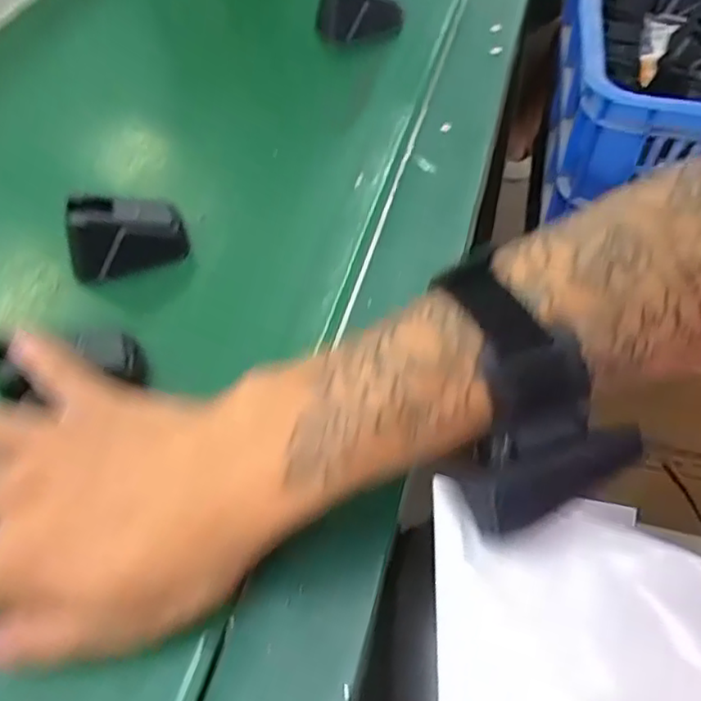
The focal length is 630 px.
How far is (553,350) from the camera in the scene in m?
0.22

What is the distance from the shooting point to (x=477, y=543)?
0.814ft

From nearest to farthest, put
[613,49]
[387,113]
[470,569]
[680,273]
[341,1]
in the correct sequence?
[680,273], [470,569], [341,1], [613,49], [387,113]

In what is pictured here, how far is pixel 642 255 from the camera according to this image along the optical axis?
0.22 meters

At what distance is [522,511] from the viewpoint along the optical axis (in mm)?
249

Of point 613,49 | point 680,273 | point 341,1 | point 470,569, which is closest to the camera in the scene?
point 680,273

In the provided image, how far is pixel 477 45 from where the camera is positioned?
63.3 cm

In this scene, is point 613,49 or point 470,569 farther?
point 613,49

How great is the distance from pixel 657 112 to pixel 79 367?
18.43 inches

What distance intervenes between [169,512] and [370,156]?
1.42 m

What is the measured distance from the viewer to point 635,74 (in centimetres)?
69.5

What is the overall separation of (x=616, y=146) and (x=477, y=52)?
0.613ft

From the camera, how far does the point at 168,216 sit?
37.4 centimetres

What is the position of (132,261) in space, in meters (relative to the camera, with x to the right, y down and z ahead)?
(-0.131, -0.053, 0.377)

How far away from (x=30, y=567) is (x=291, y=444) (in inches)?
4.25

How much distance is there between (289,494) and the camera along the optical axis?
22.0cm

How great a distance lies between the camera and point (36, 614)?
23.2cm

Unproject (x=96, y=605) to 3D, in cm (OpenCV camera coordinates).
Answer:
(-9.3, 9.3, 22.9)

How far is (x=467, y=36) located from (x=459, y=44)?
0.01 m

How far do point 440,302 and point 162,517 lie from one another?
12.8 cm

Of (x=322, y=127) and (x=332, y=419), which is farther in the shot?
(x=322, y=127)

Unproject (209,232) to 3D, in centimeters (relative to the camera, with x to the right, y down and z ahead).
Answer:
(-28.2, -23.4, 125.6)
